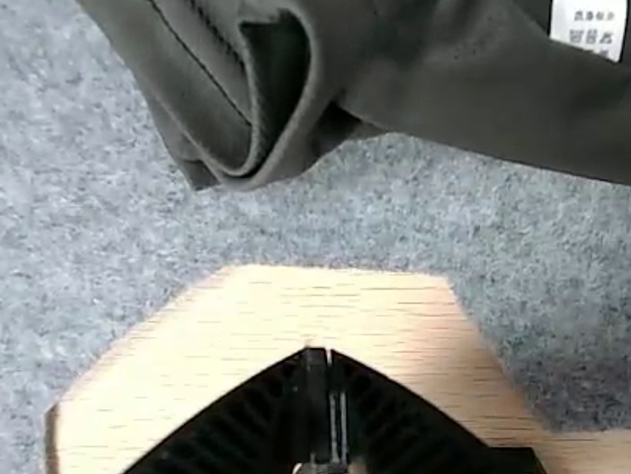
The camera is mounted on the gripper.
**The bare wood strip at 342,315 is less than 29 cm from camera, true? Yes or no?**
Yes

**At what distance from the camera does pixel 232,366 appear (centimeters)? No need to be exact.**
About 20 cm from the camera.

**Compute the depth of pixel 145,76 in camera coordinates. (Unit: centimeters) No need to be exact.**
Roughly 16 cm from the viewpoint.

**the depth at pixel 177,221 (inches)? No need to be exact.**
Roughly 7 in.

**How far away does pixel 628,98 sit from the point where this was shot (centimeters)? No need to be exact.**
Close to 17 cm.

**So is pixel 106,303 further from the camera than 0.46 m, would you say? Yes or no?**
No

